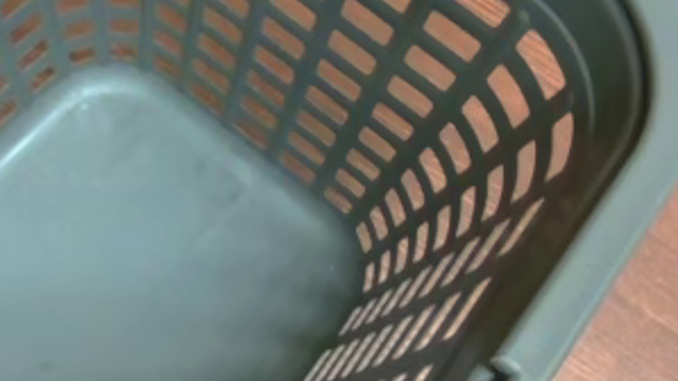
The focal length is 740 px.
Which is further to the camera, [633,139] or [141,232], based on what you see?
[141,232]

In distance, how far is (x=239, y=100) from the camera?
1.449 ft

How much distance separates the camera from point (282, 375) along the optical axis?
0.428 meters

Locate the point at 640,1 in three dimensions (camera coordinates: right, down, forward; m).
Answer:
(0.089, -0.056, 0.228)

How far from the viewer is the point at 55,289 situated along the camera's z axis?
420mm

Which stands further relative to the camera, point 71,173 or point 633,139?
point 71,173

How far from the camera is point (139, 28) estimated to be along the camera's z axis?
1.470 feet

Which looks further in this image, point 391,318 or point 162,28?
point 162,28

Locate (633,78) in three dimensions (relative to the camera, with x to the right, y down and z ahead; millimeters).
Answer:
(87, -33, 228)

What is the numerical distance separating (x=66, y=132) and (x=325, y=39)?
0.200 meters

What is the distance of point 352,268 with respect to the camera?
458 millimetres

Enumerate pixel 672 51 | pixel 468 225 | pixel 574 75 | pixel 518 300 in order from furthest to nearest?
pixel 468 225 → pixel 574 75 → pixel 672 51 → pixel 518 300

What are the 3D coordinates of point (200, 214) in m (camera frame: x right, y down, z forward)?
(-0.087, 0.015, 0.457)

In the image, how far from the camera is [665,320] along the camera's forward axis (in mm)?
528

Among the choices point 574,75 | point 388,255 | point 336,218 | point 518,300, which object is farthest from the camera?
point 336,218

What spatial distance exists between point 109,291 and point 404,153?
0.634 ft

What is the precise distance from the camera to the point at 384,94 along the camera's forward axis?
13.85 inches

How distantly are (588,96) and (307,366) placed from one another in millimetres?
249

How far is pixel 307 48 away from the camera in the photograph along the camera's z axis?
14.32 inches

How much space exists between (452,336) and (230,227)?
9.90 inches

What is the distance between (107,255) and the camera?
435 mm

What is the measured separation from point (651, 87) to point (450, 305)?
98 mm

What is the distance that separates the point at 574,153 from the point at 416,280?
4.75 inches
